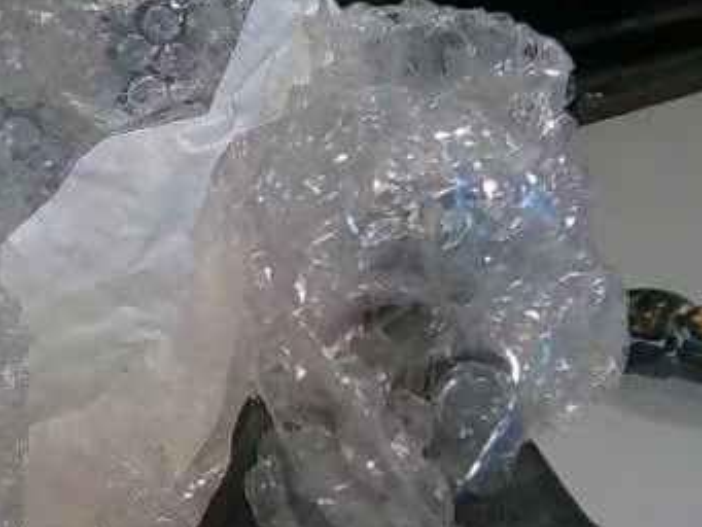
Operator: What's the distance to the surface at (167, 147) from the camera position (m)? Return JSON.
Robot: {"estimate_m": 0.129}
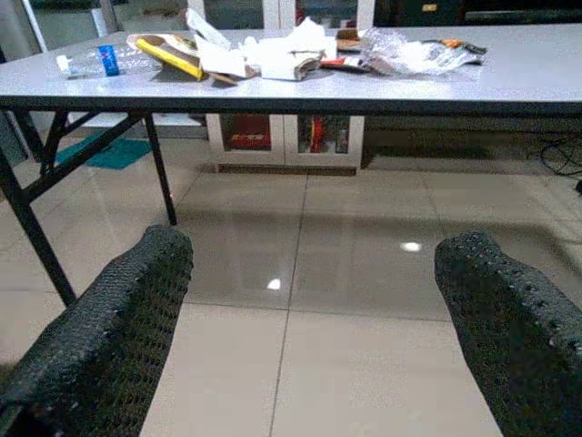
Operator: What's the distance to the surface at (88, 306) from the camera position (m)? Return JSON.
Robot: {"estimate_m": 0.063}
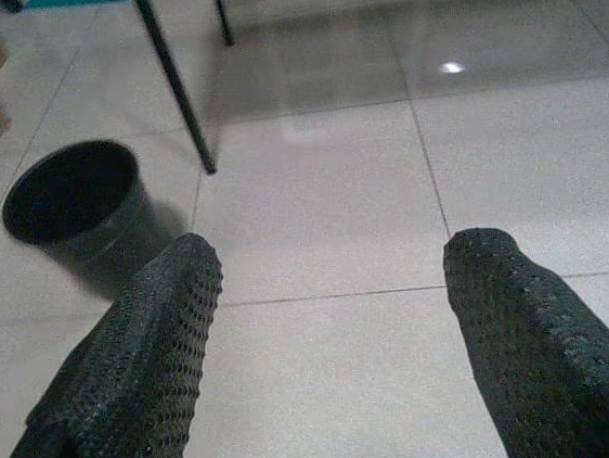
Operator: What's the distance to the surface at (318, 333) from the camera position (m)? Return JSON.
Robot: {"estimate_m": 0.824}
